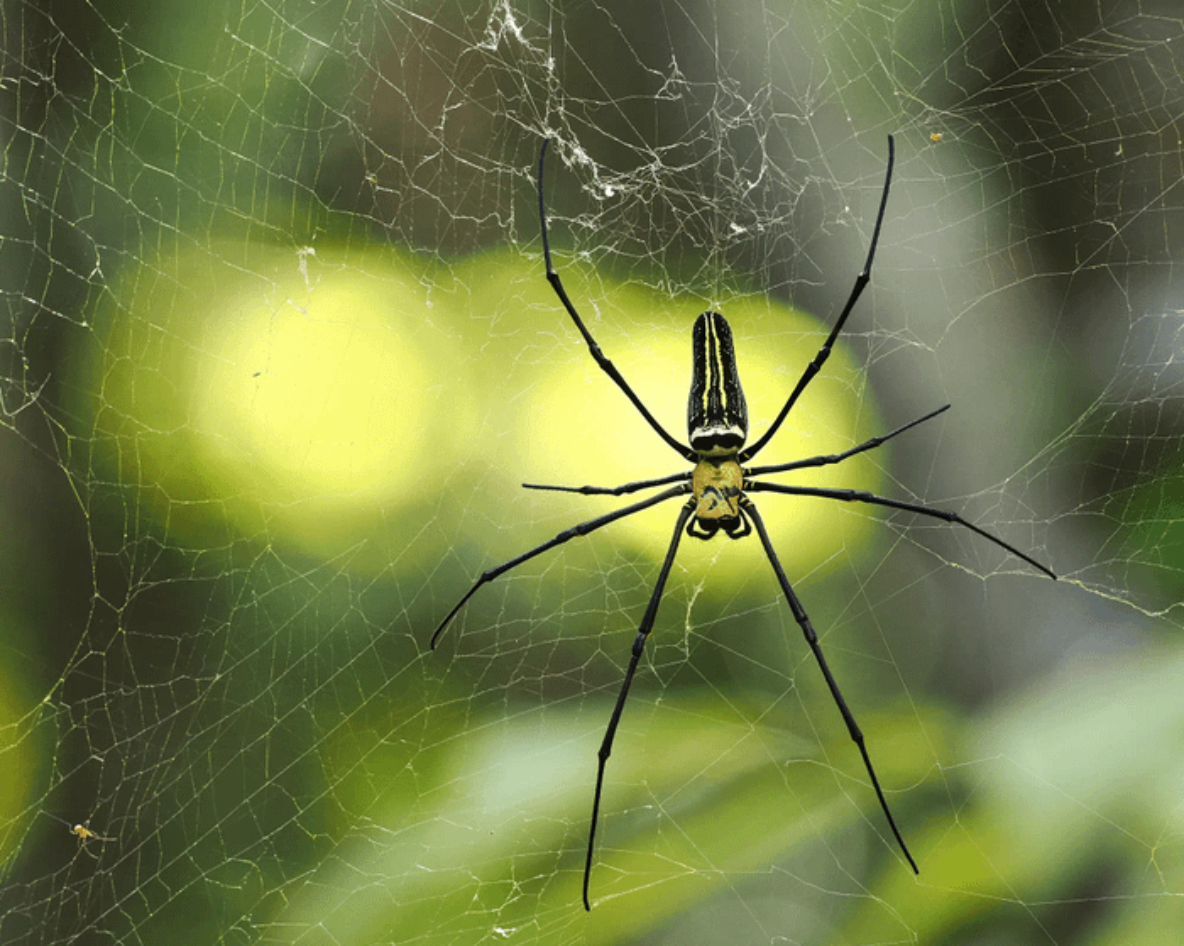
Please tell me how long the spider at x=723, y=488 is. 14.3 cm
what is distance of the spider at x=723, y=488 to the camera 20.5 cm
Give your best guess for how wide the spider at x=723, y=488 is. 9.3 cm
